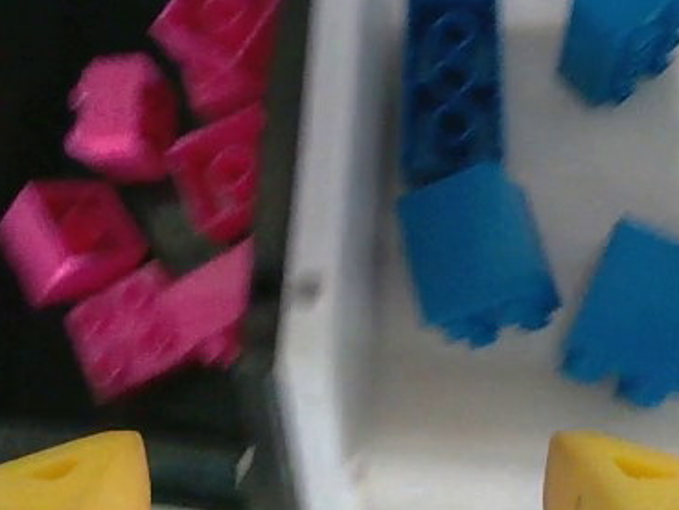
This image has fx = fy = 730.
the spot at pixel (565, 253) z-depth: 228 millimetres
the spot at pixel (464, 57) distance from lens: 224 millimetres
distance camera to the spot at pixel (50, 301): 228 millimetres
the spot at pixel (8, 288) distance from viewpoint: 236 millimetres
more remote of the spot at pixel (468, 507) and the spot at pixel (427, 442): the spot at pixel (427, 442)
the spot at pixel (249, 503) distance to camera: 193 millimetres
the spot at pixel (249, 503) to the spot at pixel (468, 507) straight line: 56 millimetres
